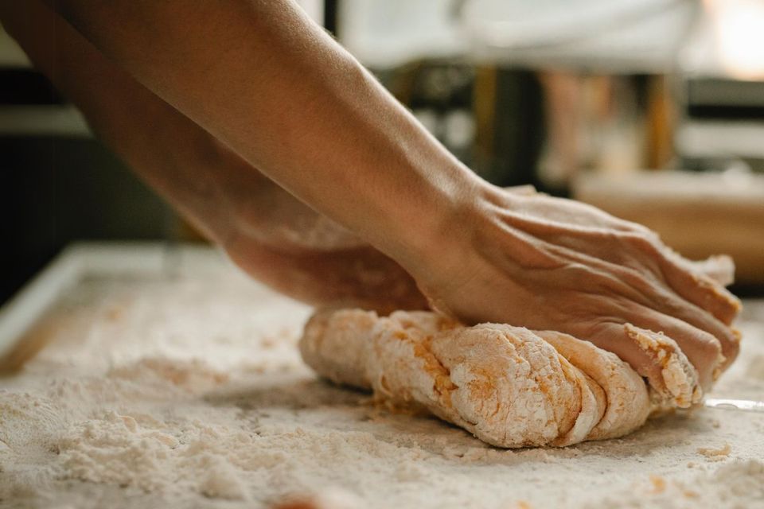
Q: What distance separates the dough @ (x=494, y=376) from the camera, in metres?
A: 0.596 m.
